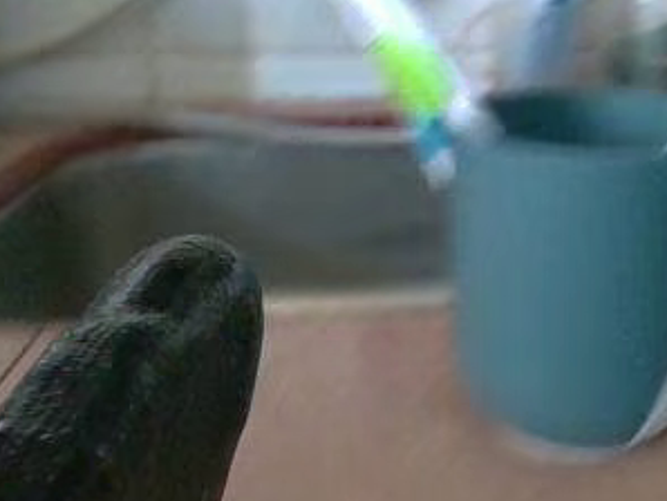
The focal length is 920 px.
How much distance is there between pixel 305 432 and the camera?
0.281 m

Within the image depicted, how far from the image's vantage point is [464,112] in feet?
0.813

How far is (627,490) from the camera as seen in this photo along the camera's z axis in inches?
9.51

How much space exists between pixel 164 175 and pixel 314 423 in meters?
0.403

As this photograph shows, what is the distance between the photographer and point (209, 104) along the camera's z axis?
718mm

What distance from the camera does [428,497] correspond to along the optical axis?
247mm

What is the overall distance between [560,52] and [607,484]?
1.518ft

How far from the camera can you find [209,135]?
0.655 meters

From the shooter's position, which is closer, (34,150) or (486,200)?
(486,200)

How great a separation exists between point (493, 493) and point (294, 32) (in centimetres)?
52.8

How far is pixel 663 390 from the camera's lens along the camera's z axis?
0.248 meters

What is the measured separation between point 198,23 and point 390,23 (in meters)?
0.493

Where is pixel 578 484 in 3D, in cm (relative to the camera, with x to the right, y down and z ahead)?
(6.8, 6.6, 24.6)

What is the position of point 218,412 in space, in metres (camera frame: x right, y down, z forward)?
(-0.011, 0.016, 0.092)

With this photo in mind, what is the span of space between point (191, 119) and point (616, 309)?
46.4 centimetres

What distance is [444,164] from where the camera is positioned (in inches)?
10.29

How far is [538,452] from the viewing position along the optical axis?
10.27 inches

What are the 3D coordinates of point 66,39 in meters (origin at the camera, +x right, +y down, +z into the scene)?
(-0.201, -0.161, 0.718)

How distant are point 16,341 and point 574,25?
1.483 feet
